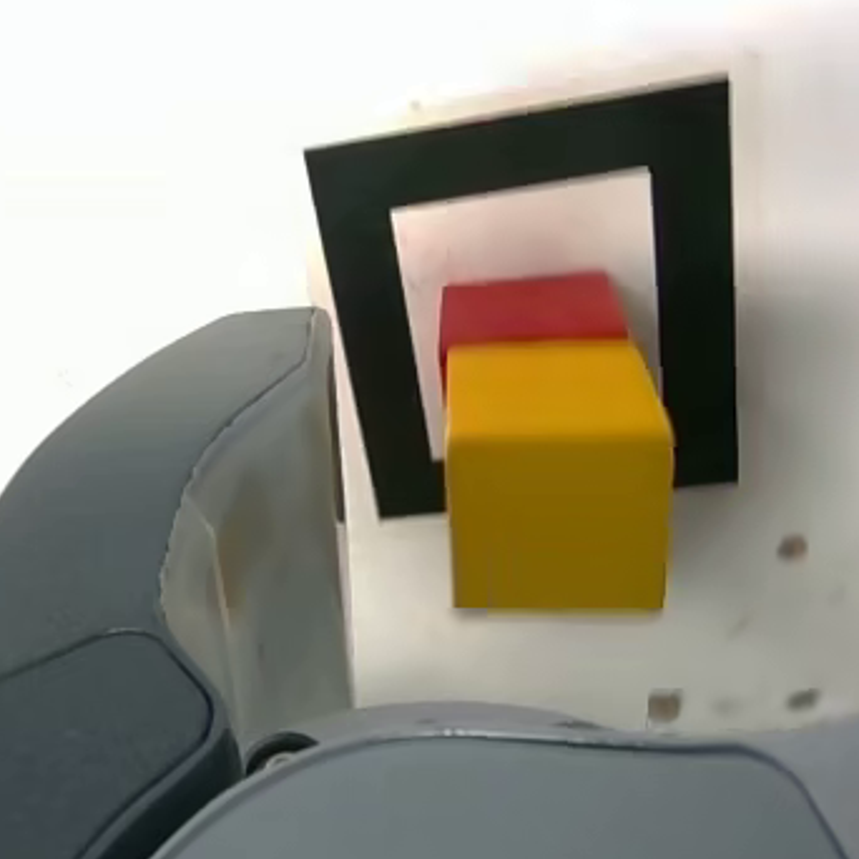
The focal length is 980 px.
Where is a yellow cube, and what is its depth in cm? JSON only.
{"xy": [558, 445], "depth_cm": 17.3}
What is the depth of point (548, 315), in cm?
21.8
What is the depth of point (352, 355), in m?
0.258
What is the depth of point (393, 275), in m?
0.247
